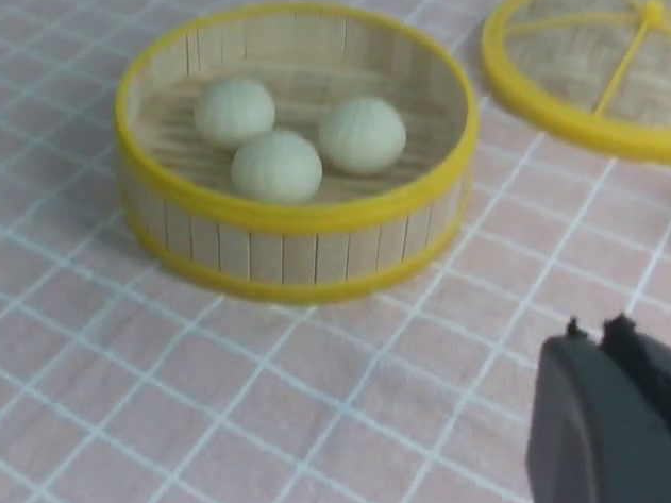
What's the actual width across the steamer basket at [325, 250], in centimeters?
20.1
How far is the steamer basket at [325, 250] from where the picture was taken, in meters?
0.524
